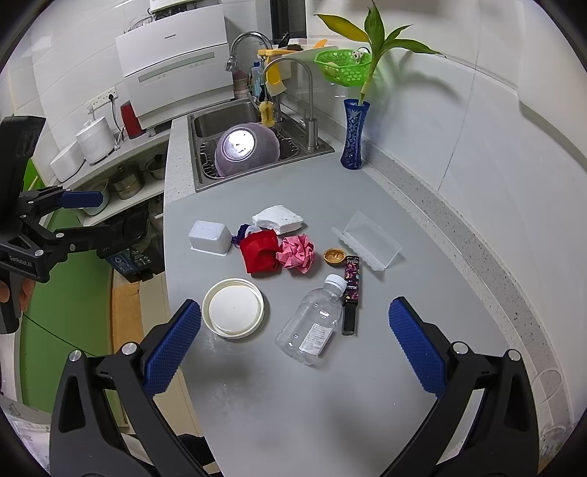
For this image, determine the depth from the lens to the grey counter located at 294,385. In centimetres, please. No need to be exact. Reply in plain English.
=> The distance from the camera to the grey counter located at 294,385 is 25 cm.
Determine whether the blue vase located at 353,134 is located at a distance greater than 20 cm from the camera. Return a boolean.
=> True
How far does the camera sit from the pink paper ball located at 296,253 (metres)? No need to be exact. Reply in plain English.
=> The pink paper ball located at 296,253 has a depth from the camera of 0.35 m.
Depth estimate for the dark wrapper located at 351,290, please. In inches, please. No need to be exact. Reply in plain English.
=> The depth of the dark wrapper located at 351,290 is 13 in.
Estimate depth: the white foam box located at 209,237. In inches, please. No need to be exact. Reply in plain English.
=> From the viewpoint of this photo, the white foam box located at 209,237 is 15 in away.
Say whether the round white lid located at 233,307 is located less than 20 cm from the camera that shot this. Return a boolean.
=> False
